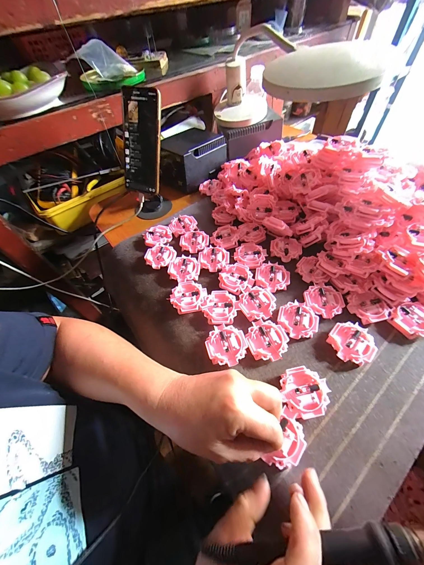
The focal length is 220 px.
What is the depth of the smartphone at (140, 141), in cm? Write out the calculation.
Edges: (140, 86), (140, 192)
Real size parallel to the image plane ≈ 19.4 cm
Apparent size = 192 - 86 = 106 px
Depth = focal length * real size / apparent size = 220 * 19.4 / 106 = 40.3 cm
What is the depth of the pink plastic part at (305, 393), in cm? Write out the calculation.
Edges: (304, 366), (304, 420)
Real size parallel to the image plane ≈ 6.4 cm
Apparent size = 420 - 366 = 54 px
Depth = focal length * real size / apparent size = 220 * 6.4 / 54 = 26.1 cm
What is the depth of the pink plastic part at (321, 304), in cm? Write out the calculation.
Edges: (304, 302), (344, 302)
Real size parallel to the image plane ≈ 5.8 cm
Apparent size = 344 - 304 = 40 px
Depth = focal length * real size / apparent size = 220 * 5.8 / 40 = 31.9 cm
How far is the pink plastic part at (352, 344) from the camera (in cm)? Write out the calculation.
Edges: (332, 328), (373, 359)
Real size parallel to the image plane ≈ 6.7 cm
Apparent size = sqrt((373 - 332)^2 + (359 - 328)^2) = 51 px
Depth = focal length * real size / apparent size = 220 * 6.7 / 51 = 28.9 cm
